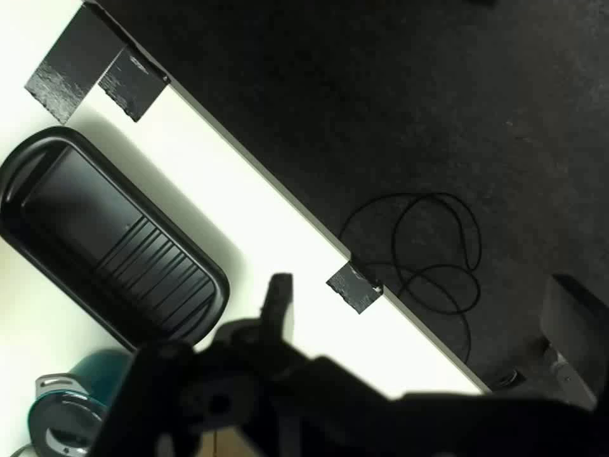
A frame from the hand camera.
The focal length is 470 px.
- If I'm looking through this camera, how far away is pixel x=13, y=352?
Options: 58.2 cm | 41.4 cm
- 58.2 cm
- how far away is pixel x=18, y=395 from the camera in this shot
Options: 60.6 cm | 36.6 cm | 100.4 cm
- 60.6 cm
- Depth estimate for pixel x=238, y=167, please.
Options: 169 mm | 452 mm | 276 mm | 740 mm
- 452 mm
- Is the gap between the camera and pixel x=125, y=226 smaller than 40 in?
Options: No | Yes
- Yes
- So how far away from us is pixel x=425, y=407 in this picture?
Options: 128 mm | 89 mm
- 89 mm
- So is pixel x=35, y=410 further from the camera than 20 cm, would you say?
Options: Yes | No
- Yes
